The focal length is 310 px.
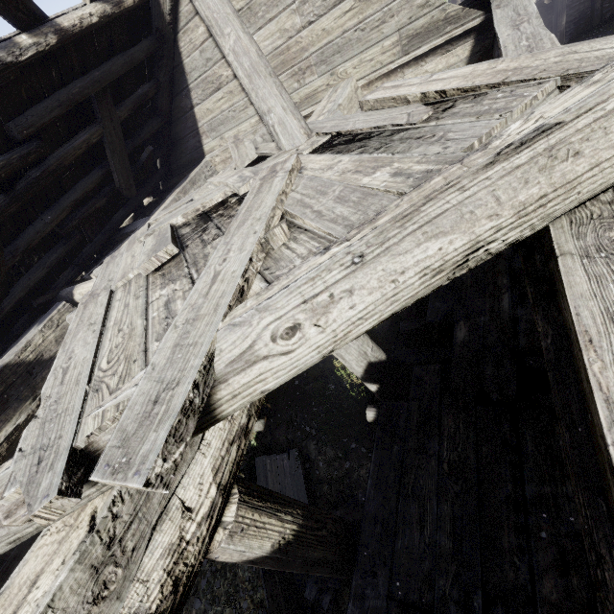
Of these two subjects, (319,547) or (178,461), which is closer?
(178,461)

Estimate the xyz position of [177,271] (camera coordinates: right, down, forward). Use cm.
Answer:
(-106, -30, 252)

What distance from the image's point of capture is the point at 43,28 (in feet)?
12.6

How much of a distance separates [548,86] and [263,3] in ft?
17.9

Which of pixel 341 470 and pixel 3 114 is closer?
pixel 3 114

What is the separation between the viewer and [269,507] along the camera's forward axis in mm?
2521

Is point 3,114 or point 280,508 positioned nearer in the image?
point 280,508

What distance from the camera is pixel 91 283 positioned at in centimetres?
473

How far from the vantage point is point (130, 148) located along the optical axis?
20.9 ft

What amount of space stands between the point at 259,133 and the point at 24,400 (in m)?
5.82

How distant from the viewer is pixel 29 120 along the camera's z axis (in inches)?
162

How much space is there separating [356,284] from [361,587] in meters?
3.68

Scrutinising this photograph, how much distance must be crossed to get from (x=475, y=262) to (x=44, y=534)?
8.55 ft

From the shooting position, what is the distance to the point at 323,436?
7059 mm

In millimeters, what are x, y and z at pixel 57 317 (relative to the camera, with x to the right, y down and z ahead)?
(-3940, 159, 4840)

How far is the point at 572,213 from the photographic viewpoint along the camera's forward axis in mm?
1314

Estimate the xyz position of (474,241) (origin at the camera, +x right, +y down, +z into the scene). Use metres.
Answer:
(0.65, -0.26, 1.19)

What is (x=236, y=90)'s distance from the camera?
6277mm

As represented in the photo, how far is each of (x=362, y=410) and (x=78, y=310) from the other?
5722 mm

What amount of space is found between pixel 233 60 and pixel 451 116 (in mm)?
3163

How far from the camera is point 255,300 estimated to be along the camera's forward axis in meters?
1.42

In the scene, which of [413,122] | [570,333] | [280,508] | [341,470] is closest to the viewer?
[570,333]

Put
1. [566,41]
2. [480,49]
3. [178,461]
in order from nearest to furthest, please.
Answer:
[178,461] < [480,49] < [566,41]
